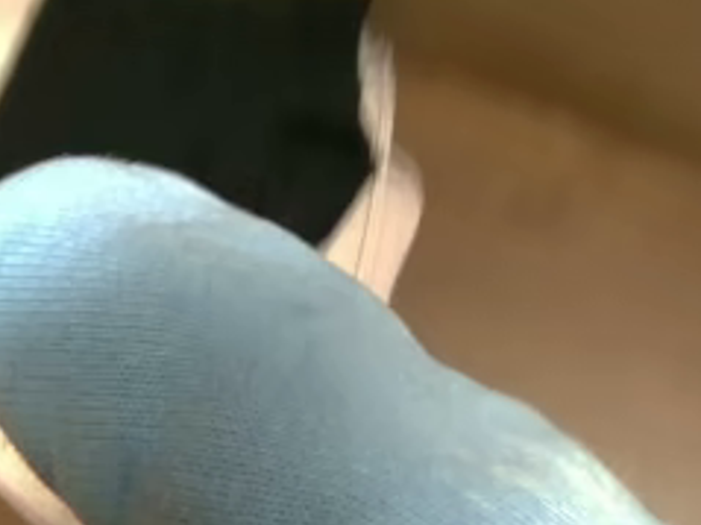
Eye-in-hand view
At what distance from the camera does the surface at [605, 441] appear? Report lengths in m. about 0.531 meters
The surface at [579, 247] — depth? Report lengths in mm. about 573 millimeters
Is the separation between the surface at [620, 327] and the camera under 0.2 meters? no
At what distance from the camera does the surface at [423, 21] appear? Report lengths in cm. about 56.3 centimeters
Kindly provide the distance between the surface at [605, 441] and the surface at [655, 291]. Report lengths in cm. about 9.4 centimeters
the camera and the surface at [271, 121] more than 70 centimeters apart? no
